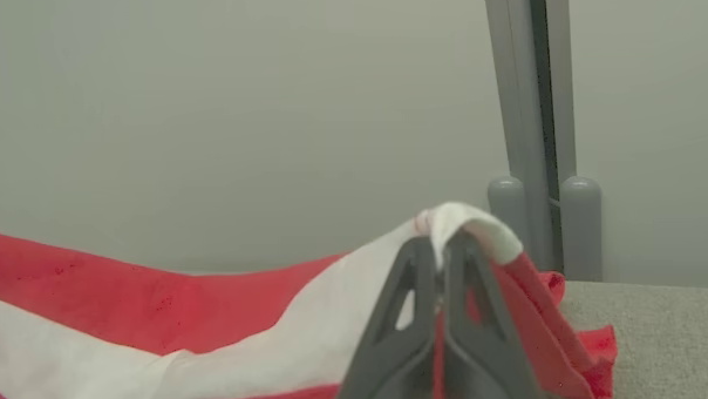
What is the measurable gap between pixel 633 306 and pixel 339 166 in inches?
16.91

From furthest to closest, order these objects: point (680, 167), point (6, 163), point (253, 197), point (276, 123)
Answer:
point (6, 163) > point (253, 197) > point (276, 123) > point (680, 167)

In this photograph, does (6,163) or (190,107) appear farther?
(6,163)

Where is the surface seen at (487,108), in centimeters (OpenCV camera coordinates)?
(12.6, -8.7, 53.8)

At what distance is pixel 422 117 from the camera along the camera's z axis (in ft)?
1.869

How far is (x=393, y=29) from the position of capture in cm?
52.7

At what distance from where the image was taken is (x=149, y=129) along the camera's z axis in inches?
28.30

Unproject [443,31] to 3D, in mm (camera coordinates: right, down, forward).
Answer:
(80, -151, 510)

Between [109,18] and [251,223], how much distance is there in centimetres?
27.9

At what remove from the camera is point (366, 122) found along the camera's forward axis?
598 millimetres

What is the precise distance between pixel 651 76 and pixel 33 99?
0.708 metres

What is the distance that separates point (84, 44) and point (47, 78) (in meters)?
0.087

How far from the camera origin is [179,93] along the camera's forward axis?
66.6 centimetres

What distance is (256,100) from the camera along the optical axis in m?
0.633

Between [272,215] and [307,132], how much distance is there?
5.64 inches

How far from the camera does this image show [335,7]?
21.09 inches

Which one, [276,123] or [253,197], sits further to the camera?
[253,197]

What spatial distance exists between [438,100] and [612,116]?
16.2 cm

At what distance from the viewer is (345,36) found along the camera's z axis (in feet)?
1.804

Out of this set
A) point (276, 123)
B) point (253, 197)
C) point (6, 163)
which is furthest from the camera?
point (6, 163)

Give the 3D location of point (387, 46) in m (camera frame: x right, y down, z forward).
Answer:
(0.032, -0.143, 0.539)

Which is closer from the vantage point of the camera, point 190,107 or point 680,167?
point 680,167

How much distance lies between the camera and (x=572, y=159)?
1.756 feet
